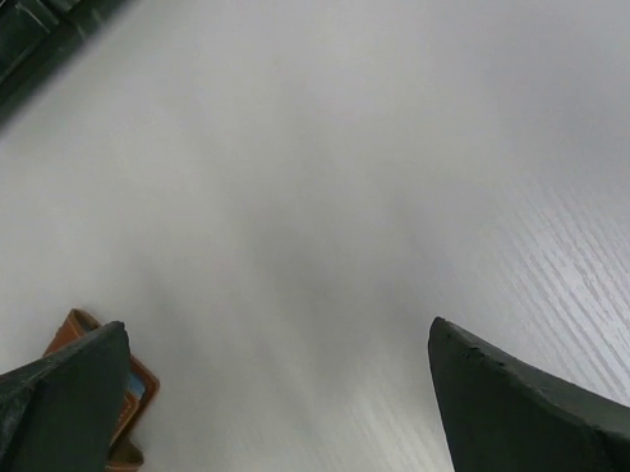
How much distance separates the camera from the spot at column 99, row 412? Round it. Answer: roughly 12 cm
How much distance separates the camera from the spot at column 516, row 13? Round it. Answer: roughly 24 cm
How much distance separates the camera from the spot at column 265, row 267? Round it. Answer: roughly 26 cm
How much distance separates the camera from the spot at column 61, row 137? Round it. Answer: roughly 32 cm
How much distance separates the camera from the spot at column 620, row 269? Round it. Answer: roughly 22 cm
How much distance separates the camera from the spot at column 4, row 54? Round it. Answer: roughly 29 cm
